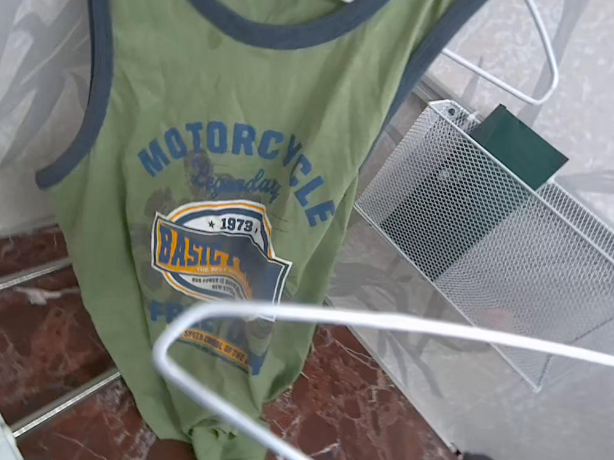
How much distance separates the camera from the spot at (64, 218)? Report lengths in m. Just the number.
0.415

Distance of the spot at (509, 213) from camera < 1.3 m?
yes

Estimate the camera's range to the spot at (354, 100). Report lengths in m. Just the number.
0.335

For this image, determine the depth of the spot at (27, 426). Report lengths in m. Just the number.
0.372

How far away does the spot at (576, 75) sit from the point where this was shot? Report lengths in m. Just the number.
0.582

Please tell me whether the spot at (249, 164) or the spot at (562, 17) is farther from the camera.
spot at (562, 17)

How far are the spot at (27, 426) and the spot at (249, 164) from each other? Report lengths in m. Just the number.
0.326

